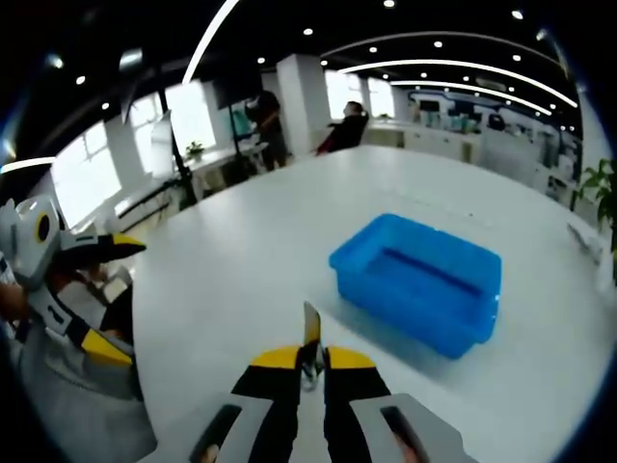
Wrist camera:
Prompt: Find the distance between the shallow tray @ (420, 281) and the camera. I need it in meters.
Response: 0.222 m

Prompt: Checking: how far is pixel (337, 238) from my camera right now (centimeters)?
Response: 32.5 cm

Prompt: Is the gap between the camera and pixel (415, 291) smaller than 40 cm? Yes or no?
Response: Yes

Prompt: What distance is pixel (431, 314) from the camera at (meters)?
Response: 0.139 m

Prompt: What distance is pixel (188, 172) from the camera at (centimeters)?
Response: 69.2 cm

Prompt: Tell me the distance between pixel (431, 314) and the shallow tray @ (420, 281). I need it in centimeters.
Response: 9.1 cm

